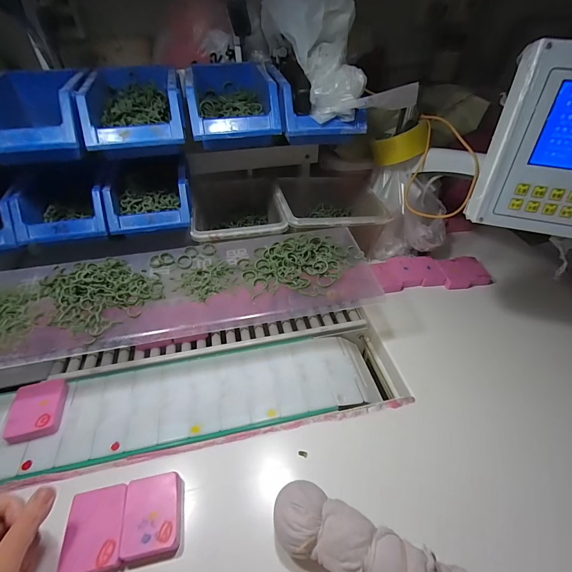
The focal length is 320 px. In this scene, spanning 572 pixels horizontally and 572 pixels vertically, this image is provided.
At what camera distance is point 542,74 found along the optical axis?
1.080 ft

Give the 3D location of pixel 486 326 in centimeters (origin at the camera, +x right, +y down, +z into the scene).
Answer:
(33.0, 6.6, 53.3)

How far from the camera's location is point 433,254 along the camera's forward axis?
0.709 metres

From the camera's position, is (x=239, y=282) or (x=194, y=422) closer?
(x=194, y=422)

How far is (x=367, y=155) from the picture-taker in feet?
2.020

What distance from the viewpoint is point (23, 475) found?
364mm

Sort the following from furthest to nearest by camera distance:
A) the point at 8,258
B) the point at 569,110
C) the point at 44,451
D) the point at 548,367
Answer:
the point at 8,258
the point at 548,367
the point at 44,451
the point at 569,110

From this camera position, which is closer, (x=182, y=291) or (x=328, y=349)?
(x=182, y=291)

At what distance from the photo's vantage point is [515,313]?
541 millimetres

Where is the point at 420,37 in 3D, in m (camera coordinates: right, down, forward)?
(0.335, -0.617, 0.807)

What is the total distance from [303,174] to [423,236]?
281mm

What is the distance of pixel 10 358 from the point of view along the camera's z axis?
1.260ft

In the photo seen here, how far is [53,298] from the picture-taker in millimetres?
428

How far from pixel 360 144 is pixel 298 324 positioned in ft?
1.163

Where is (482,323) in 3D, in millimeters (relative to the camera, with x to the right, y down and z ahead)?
(325, 62, 537)

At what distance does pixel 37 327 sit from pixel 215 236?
10.46 inches

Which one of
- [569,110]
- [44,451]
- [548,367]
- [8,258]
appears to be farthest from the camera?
[8,258]

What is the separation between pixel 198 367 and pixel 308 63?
474 millimetres

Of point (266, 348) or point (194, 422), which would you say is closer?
point (194, 422)

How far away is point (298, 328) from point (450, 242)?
439 millimetres

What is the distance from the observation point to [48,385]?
439 millimetres

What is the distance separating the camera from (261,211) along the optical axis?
2.376 feet

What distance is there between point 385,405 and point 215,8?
0.697 meters
